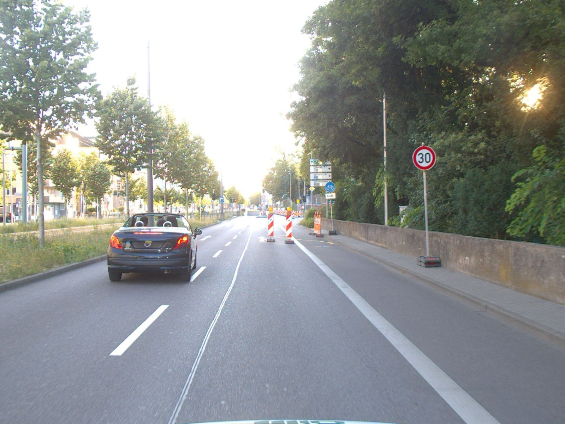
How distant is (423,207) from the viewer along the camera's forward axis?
17.6 meters

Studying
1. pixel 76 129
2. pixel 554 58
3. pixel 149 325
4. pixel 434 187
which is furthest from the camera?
pixel 434 187

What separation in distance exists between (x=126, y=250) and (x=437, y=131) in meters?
9.88

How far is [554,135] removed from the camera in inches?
434

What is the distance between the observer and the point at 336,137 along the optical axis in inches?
1201

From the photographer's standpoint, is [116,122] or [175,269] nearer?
[175,269]

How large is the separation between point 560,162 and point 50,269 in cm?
1053

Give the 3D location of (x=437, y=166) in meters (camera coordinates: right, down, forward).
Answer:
(4.53, -1.26, 16.78)

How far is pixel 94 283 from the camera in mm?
11455

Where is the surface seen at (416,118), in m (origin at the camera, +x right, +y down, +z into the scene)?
(4.56, -3.03, 19.46)

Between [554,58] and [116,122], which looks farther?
[116,122]

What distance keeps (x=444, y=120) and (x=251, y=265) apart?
291 inches

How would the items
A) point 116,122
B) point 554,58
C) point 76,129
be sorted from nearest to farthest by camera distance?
point 554,58
point 76,129
point 116,122

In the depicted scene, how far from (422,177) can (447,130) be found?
5.92 feet

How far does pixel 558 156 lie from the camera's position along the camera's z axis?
411 inches

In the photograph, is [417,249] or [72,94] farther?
[417,249]

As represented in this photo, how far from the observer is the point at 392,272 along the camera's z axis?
45.9ft

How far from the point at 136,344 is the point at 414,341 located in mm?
3230

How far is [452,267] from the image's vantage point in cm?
1370

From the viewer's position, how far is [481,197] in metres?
13.8

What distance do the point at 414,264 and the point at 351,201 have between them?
2198 centimetres

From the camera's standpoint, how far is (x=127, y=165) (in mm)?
25563

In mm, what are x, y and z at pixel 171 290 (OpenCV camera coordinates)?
(-2055, 1382, 10495)
